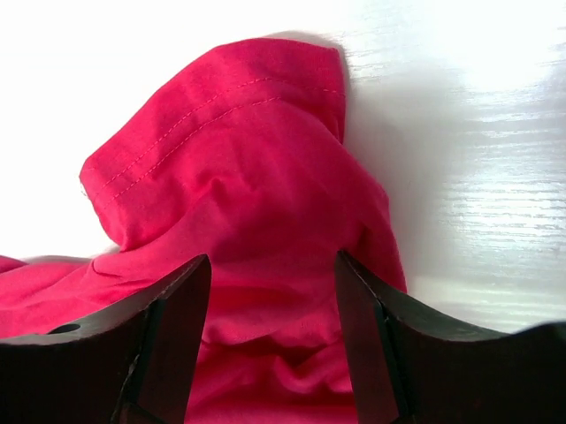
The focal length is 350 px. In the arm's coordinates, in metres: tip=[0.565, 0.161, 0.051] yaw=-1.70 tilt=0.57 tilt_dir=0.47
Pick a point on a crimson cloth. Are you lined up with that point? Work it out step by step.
Crimson cloth: pixel (233, 168)
Where the gripper would land: (272, 259)
Gap right in the image ≈ -0.012 m
Gap up in the image ≈ 0.041 m
Image right, in the arm's axes = (cos(yaw), sin(yaw)) = (cos(-1.70), sin(-1.70)) = (-0.129, -0.992)
Image up, in the arm's axes = (-sin(yaw), cos(yaw)) = (0.992, -0.129)
Move = gap right · image right + gap up · image up = -0.012 · (-0.129, -0.992) + 0.041 · (0.992, -0.129) = (0.042, 0.007) m
Goal = tip + move = (0.565, 0.161) + (0.042, 0.007) = (0.607, 0.168) m
Distance to move = √(0.042² + 0.007²) = 0.043 m
Lined up (within 0.02 m)? 0.043 ≥ 0.02, so no
